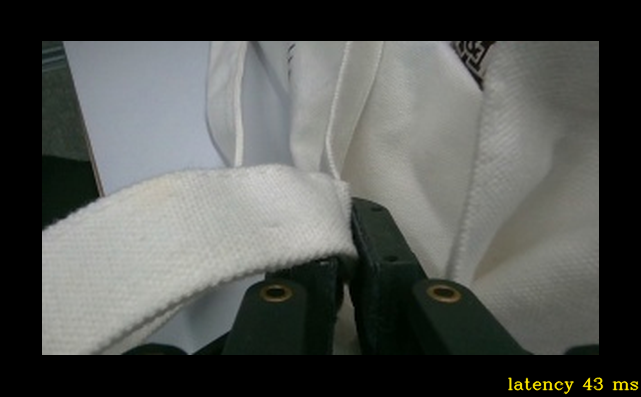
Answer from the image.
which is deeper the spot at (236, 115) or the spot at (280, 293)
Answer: spot at (236, 115)
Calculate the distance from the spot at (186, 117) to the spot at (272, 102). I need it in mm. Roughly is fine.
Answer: 43
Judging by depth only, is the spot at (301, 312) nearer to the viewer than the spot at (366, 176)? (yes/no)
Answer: Yes
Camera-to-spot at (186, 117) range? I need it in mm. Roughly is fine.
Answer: 190
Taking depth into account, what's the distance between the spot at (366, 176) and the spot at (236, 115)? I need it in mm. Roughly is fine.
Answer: 72
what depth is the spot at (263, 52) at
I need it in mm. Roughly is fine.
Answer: 210
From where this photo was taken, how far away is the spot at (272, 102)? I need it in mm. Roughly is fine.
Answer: 199
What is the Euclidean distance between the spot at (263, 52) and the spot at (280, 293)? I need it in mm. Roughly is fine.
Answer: 169
